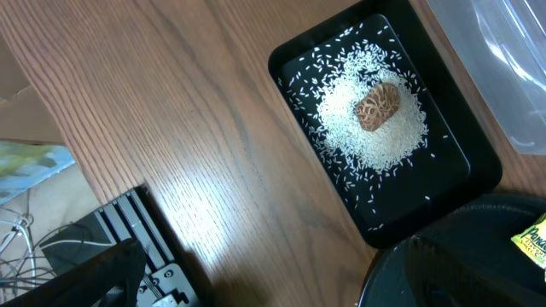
What depth does the camera see the spot at pixel (303, 136) at, in cm? Digits only.
=> 36.2
Find the depth of the spot at pixel (334, 23). (Unit: cm) Digits only.
=> 34.7
In this picture, how far from the camera is the spot at pixel (354, 16), in cm? Digits only.
=> 35.2
Tell me how far into the scene the spot at pixel (287, 220) sits, measured from the camera. (Unit: cm) Digits only.
=> 36.5
What distance is there between the spot at pixel (467, 49) and the spot at pixel (334, 23), in cm? Digits only.
=> 18.0
Find the depth of the spot at pixel (122, 275). (Unit: cm) Digits only.
=> 8.2
Distance of the spot at pixel (121, 222) from the lens, in cm? Digits only.
=> 34.8
